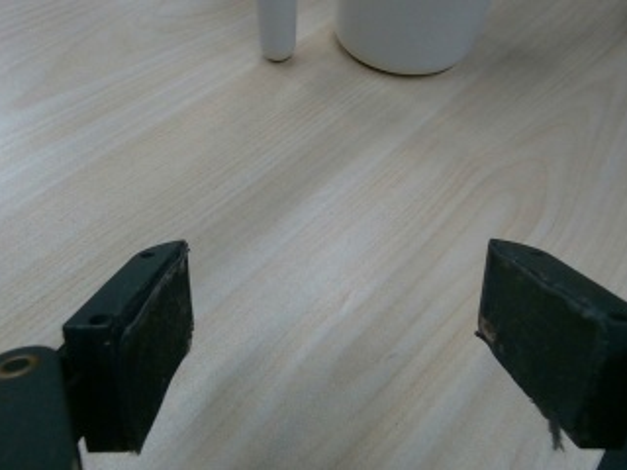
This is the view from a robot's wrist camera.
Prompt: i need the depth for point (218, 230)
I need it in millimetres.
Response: 152 millimetres

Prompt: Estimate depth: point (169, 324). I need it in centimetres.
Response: 8.6 centimetres

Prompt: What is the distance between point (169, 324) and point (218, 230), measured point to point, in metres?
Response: 0.069 metres

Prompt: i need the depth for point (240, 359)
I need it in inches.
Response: 5.0 inches

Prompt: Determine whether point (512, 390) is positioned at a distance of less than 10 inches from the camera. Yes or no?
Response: yes

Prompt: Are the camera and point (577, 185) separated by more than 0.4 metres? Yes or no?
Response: no

